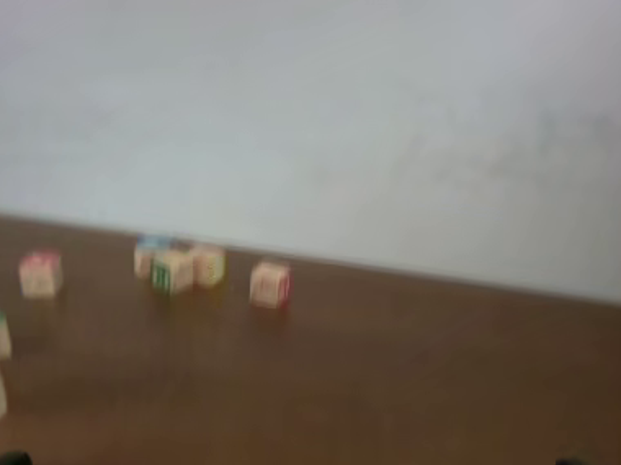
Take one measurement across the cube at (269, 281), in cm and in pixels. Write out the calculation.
Real size ≈ 4.2 cm
Edge pixels: (269, 263), (269, 305)
Size in pixels = 305 - 263 = 42 px
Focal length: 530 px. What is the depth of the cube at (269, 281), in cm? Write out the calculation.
Distance from the camera = focal length · real size / size in pixels = 530 · 4.2 / 42 = 53.0 cm
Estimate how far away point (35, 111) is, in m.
0.631
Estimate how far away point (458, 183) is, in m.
0.582
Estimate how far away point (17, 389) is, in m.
0.388
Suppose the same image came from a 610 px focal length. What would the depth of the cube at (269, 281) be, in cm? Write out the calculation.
Distance from the camera = focal length · real size / size in pixels = 610 · 4.2 / 42 = 61.0 cm
